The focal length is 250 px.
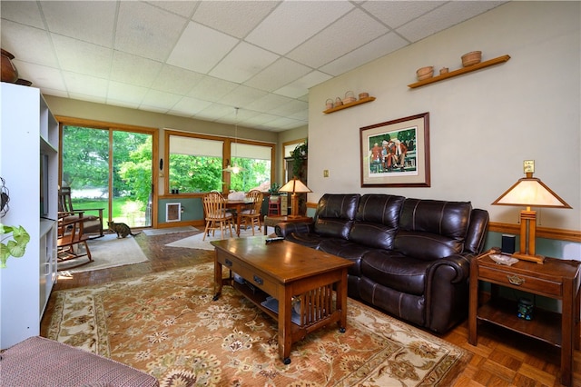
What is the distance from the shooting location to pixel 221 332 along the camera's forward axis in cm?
190

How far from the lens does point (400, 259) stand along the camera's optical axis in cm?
218

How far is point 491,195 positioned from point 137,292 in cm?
360

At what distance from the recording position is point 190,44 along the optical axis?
3033 mm

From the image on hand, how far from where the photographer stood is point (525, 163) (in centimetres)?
205

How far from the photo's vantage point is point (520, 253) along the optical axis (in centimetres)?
182

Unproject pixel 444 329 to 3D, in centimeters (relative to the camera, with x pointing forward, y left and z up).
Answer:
(184, -112, -99)

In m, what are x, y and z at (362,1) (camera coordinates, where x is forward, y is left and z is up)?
(2.25, -0.64, 1.71)

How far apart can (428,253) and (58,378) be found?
2424mm

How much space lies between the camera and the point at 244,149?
7414mm

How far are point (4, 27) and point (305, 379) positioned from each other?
4.42 meters

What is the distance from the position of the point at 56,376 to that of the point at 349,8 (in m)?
3.10

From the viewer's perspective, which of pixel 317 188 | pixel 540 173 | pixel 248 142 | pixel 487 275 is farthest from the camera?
pixel 248 142

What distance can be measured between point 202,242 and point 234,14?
12.1 feet

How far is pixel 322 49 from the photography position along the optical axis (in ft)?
10.1

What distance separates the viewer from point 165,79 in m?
4.06

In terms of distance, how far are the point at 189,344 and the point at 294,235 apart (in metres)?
1.65

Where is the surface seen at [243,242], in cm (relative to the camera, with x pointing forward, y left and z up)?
(249, 46, -48)

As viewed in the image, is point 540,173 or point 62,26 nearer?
point 540,173

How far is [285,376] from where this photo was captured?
57.5 inches

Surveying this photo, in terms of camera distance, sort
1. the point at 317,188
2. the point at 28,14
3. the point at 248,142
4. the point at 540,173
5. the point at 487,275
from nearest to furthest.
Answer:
the point at 487,275 → the point at 540,173 → the point at 28,14 → the point at 317,188 → the point at 248,142

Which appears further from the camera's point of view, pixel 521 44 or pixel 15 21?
pixel 15 21

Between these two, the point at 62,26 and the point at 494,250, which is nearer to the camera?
the point at 494,250
